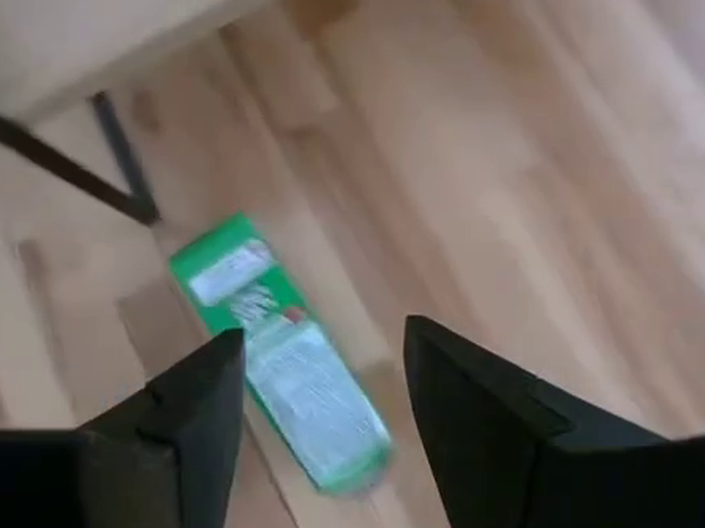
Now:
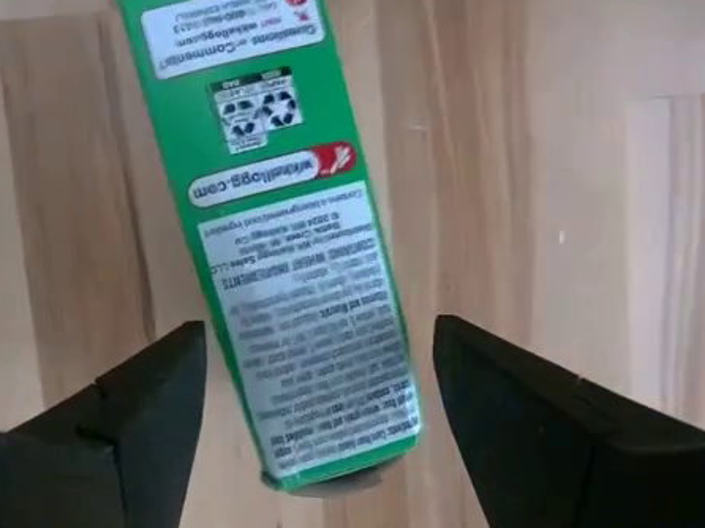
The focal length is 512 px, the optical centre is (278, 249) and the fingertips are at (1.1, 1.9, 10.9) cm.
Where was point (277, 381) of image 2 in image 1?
[305, 436]
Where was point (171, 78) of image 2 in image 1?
[211, 305]
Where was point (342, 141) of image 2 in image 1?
[297, 306]
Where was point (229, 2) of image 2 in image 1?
[226, 262]
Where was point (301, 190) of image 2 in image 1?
[285, 334]
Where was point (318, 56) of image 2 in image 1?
[275, 272]
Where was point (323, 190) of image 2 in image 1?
[295, 330]
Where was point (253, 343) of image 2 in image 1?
[287, 421]
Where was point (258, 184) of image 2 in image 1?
[266, 339]
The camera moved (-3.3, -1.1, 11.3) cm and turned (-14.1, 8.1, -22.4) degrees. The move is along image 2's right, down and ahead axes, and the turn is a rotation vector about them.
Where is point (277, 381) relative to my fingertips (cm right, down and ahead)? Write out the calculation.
In image 1: (305, 436)
Lens distortion: small
Corrected for the turn = (305, 436) rotated by (14.1, -8.1, 22.4) degrees = (188, 289)
Shift in y = 289 − 381 = -92 px
Pixels from centre = 289 − 249 = 40 px
Depth = (focal length × move down − pixels from centre × move ahead) ÷ shift = (512 × (-1.1) − 40 × 11.3) ÷ (-92) = (-563.2 − 452) ÷ (-92) = -1015.2 ÷ (-92) = 11.0 cm
Right of the camera = (x − centre x) × depth ÷ focal length = (277 − 278) × 11.0 ÷ 512 = 0.0 cm
Down from the camera = (y − centre y) × depth ÷ focal length = (381 − 249) × 11.0 ÷ 512 = 2.8 cm
From the fingertips = (right, down, depth) − fingertips = (0.0, 2.8, 11.0) − (1.1, 1.9, 10.9) = (-1.1, 0.9, 0.1) cm
Between the fingers? maybe
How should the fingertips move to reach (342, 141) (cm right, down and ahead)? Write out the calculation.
In image 1: (297, 306)
Lens distortion: small
Corrected for the turn = (297, 306) rotated by (14.1, -8.1, 22.4) degrees = (227, 171)
Shift in x = 227 − 342 = -115 px
Pixels from centre = 227 − 278 = -51 px
Depth = (focal length × move right − pixels from centre × move ahead) ÷ shift = (512 × (-3.3) − (-51) × 11.3) ÷ (-115) = (-1689.6 − (-576.3)) ÷ (-115) = -1113.3 ÷ (-115) = 9.7 cm
Right of the camera = (x − centre x) × depth ÷ focal length = (342 − 278) × 9.7 ÷ 512 = 1.2 cm
Down from the camera = (y − centre y) × depth ÷ focal length = (141 − 249) × 9.7 ÷ 512 = -2.0 cm
From the fingertips = (right, down, depth) − fingertips = (1.2, -2.0, 9.7) − (1.1, 1.9, 10.9) = (0.1, -3.9, -1.2) cm
Between the fingers? no
